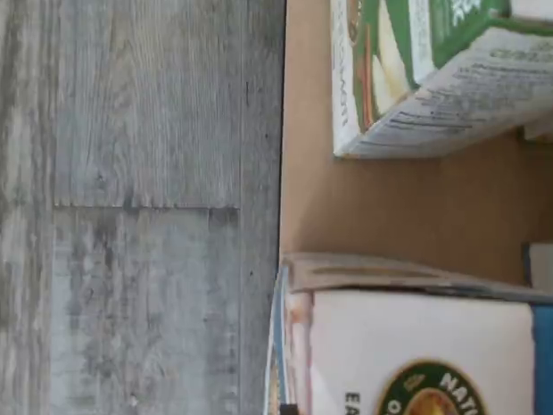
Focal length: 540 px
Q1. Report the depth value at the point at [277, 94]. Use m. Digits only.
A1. 0.397

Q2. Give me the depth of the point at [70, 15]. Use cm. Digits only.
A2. 39.8

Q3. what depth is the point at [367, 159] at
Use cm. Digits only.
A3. 31.5

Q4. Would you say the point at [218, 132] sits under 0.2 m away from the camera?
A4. no

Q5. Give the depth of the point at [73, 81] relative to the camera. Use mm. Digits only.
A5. 394

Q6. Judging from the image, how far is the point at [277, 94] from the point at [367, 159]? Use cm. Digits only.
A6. 11.1

